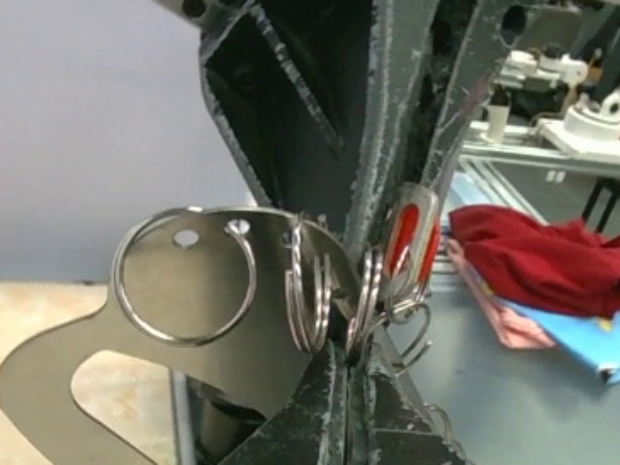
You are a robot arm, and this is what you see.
Find how much deeper the surface at (520, 134) is than the surface at (337, 267) in this image. Measure in centimeters.
127 cm.
ok so the surface at (415, 197) and the surface at (133, 207), which one is further away from the camera in this shot
The surface at (133, 207).
What's the length of the vector from the surface at (491, 263) to the surface at (415, 197)? Measure in centimeters.
72 cm.
Which is further into the scene, the surface at (541, 252) or the surface at (208, 38)?
The surface at (541, 252).
Give me the depth of the surface at (491, 263). Measure in centimeters.
84 cm.
